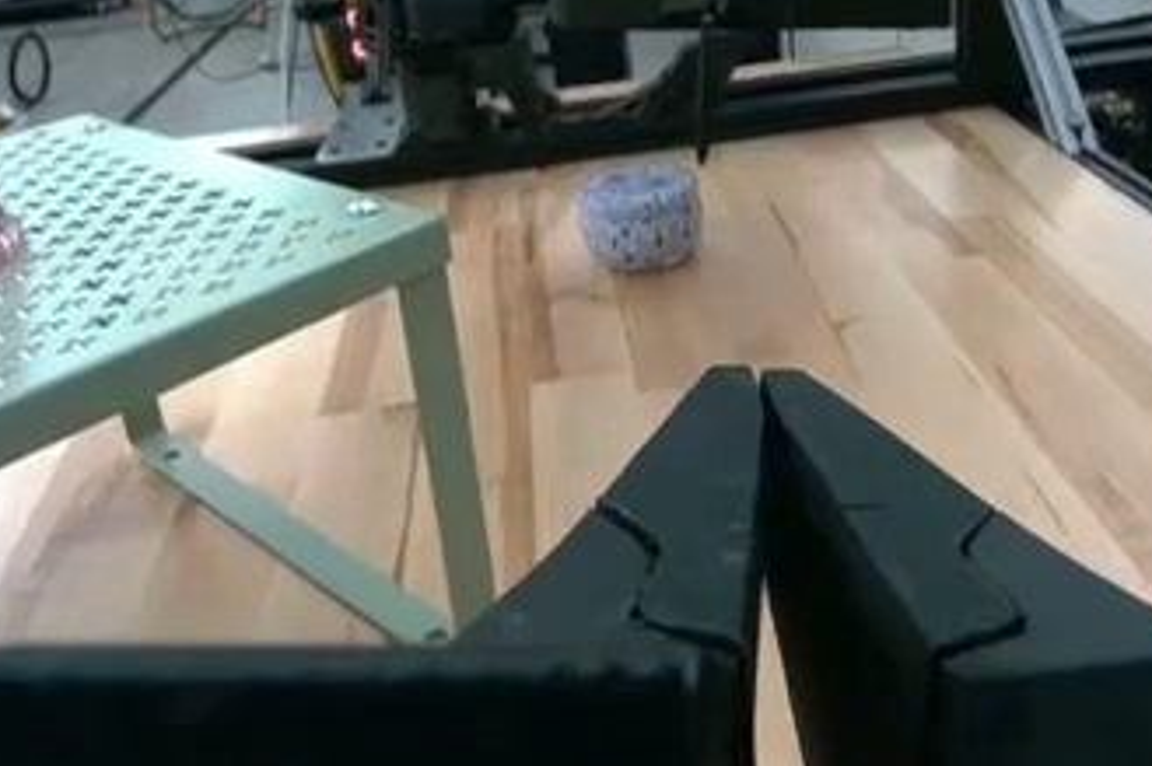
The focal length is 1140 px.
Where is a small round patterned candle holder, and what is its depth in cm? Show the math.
Pixel: (639, 211)
Edge pixels: (579, 218), (702, 218)
Apparent size = 702 − 579 = 123 px
Actual size ≈ 6.0 cm
Depth = focal length × actual size ÷ apparent size = 1140 × 6.0 ÷ 123 = 55.6 cm
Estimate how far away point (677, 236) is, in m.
0.554
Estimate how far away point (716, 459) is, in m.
0.084
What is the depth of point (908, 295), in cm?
51.1
